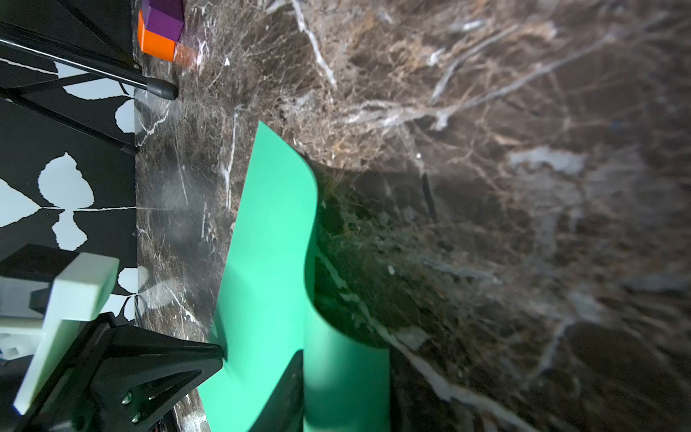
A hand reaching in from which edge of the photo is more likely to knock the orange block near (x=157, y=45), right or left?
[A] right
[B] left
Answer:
B
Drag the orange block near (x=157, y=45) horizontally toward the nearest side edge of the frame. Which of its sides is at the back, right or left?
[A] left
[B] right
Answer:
B
